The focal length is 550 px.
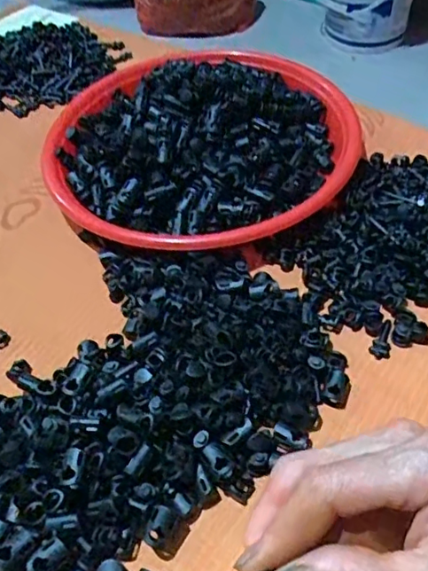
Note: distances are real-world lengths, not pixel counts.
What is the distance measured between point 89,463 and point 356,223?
0.801 ft

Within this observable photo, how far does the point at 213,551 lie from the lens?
0.909 feet

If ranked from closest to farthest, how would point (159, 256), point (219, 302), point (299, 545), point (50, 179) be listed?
point (299, 545), point (219, 302), point (159, 256), point (50, 179)

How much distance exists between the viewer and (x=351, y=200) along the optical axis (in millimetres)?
416

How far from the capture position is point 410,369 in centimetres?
33.7

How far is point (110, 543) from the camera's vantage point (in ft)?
0.899

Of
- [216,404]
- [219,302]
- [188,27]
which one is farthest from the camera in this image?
[188,27]

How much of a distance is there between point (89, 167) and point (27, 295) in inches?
4.46

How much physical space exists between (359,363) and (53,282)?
8.85 inches

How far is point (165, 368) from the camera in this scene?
1.036 ft

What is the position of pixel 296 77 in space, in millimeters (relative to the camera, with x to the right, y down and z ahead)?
(76, -188, 505)

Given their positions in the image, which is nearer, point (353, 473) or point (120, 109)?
point (353, 473)

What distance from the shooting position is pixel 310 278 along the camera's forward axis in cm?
38.0

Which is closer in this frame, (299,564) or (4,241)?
(299,564)

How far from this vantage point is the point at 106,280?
0.399 metres

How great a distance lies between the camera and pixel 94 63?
1.908 feet

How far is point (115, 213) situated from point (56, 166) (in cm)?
7.8

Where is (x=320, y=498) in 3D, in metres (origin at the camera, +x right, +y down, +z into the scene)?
(0.039, 0.077, 0.194)

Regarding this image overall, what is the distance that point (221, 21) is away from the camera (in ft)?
5.008

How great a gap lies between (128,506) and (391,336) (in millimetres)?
187

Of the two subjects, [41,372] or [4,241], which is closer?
[41,372]

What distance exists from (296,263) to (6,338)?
0.673 feet

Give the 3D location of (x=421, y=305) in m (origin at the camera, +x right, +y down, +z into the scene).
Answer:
(0.139, 0.014, 0.361)
